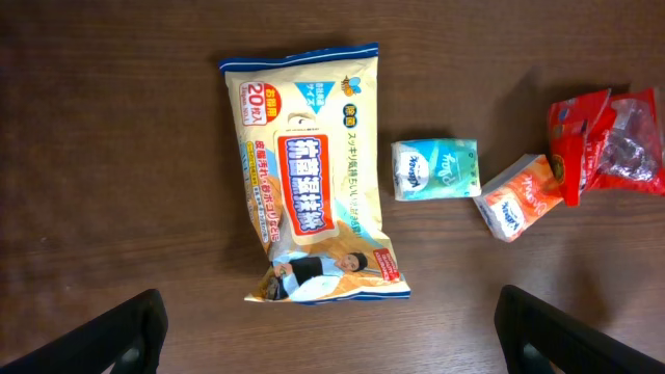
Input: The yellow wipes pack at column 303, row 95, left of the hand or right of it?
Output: left
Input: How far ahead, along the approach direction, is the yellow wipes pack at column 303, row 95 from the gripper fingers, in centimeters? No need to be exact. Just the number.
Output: 21
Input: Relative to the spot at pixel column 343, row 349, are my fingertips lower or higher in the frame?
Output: higher
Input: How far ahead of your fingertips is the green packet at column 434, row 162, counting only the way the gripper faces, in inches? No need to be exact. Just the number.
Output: 8
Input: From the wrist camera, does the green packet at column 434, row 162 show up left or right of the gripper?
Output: right
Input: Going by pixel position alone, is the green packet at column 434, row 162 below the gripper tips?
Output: no
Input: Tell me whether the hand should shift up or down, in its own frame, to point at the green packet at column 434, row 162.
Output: down
